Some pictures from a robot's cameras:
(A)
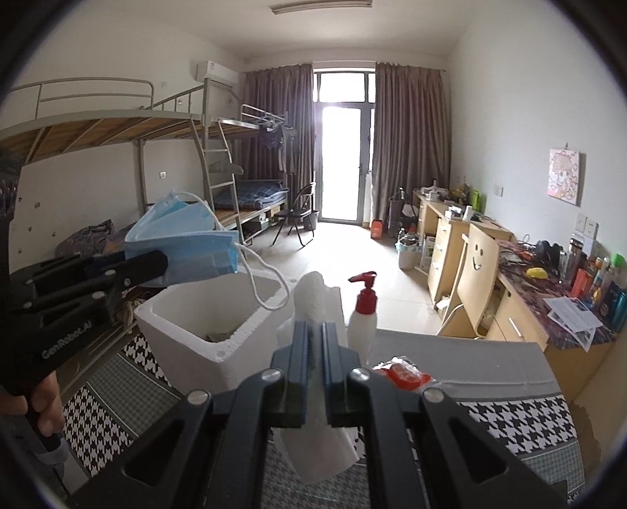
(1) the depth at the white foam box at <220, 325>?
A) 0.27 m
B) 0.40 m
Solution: B
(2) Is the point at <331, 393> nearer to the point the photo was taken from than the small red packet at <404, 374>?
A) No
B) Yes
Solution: B
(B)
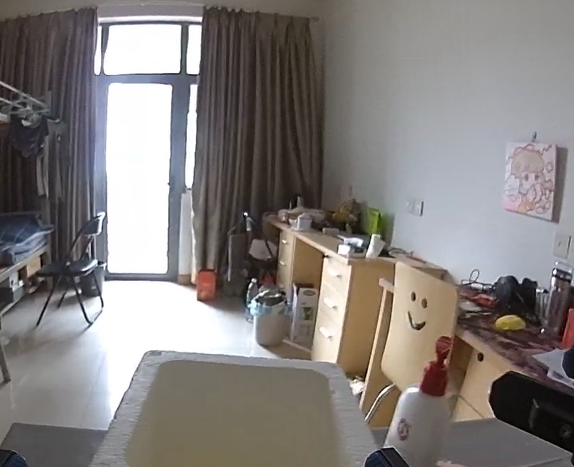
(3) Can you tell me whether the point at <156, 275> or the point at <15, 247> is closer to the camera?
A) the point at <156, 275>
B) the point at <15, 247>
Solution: B
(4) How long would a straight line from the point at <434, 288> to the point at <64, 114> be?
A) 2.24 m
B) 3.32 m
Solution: B
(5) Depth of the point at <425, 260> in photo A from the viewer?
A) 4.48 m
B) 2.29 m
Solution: B
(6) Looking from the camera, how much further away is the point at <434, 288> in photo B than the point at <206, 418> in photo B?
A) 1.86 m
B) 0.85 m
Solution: B
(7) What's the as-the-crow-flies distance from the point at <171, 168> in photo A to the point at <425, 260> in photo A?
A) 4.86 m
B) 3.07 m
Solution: B
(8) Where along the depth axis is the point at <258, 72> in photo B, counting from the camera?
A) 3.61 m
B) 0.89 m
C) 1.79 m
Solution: A
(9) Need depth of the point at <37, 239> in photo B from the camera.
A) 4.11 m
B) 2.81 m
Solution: B
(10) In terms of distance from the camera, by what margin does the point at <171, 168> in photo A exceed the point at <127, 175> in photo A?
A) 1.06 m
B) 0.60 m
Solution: B
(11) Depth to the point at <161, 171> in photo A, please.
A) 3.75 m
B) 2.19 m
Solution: B
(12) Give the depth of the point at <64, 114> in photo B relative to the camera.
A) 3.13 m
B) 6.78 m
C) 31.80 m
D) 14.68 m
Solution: A
